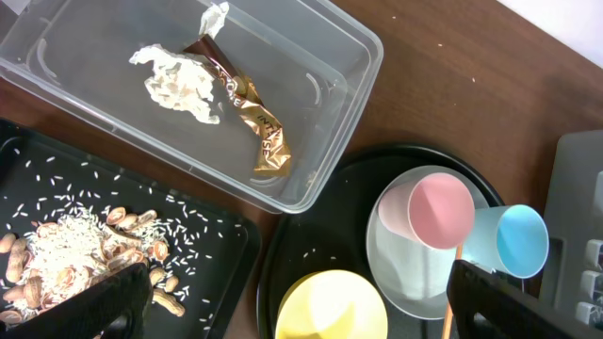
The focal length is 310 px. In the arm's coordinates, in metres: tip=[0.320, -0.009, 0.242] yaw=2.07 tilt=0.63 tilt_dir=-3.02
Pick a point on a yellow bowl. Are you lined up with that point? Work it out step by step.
Yellow bowl: pixel (332, 309)
Spot straight below the gripper: (240, 227)
Gap right in the picture ~ 0.106 m
Gap up in the picture ~ -0.093 m
Picture right, in the arm's axes = (cos(yaw), sin(yaw)) = (cos(2.07), sin(2.07)) = (-0.479, 0.878)
Picture up, in the arm's axes = (-sin(yaw), cos(yaw)) = (-0.878, -0.479)
Move = gap right * picture right + gap up * picture up = 0.106 * (-0.479, 0.878) + (-0.093) * (-0.878, -0.479) = (0.031, 0.138) m
Target = tip + move = (0.320, -0.009) + (0.031, 0.138) = (0.351, 0.129) m
Distance to move = sqrt(0.031**2 + 0.138**2) = 0.141 m
Lined up (within 0.02 m)? 0.141 >= 0.02, so no
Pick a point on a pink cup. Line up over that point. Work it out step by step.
Pink cup: pixel (426, 207)
Spot straight below the gripper: (240, 227)
Gap right in the picture ~ 0.187 m
Gap up in the picture ~ 0.024 m
Picture right, in the arm's axes = (cos(yaw), sin(yaw)) = (cos(2.07), sin(2.07)) = (-0.479, 0.878)
Picture up, in the arm's axes = (-sin(yaw), cos(yaw)) = (-0.878, -0.479)
Move = gap right * picture right + gap up * picture up = 0.187 * (-0.479, 0.878) + 0.024 * (-0.878, -0.479) = (-0.111, 0.153) m
Target = tip + move = (0.320, -0.009) + (-0.111, 0.153) = (0.209, 0.144) m
Distance to move = sqrt((-0.111)**2 + 0.153**2) = 0.189 m
Already lined up (within 0.02 m)? 0.189 >= 0.02, so no
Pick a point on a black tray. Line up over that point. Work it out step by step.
Black tray: pixel (219, 281)
Spot straight below the gripper: (240, 227)
Gap right in the picture ~ -0.020 m
Gap up in the picture ~ -0.056 m
Picture right, in the arm's axes = (cos(yaw), sin(yaw)) = (cos(2.07), sin(2.07)) = (-0.479, 0.878)
Picture up, in the arm's axes = (-sin(yaw), cos(yaw)) = (-0.878, -0.479)
Move = gap right * picture right + gap up * picture up = -0.020 * (-0.479, 0.878) + (-0.056) * (-0.878, -0.479) = (0.059, 0.009) m
Target = tip + move = (0.320, -0.009) + (0.059, 0.009) = (0.379, 0.000) m
Distance to move = sqrt(0.059**2 + 0.009**2) = 0.060 m
Already lined up (within 0.02 m)? 0.060 >= 0.02, so no
